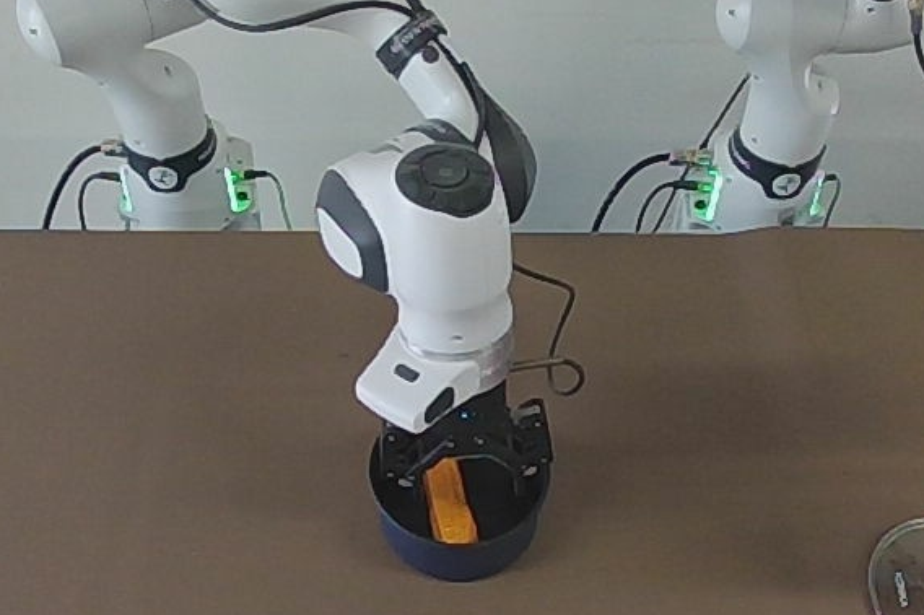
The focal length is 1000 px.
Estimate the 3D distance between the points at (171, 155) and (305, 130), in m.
0.667
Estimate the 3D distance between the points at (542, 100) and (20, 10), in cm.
100.9
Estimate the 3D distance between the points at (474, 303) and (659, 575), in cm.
39.8
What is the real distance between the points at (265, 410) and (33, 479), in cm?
24.5
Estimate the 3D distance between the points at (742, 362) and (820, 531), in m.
0.224
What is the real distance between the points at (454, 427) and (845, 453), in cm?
48.2
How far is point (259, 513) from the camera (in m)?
1.005
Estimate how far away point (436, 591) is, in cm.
95.7
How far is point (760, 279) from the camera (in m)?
1.204
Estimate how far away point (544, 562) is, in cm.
97.8
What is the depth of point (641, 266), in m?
1.221
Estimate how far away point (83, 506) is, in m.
1.008
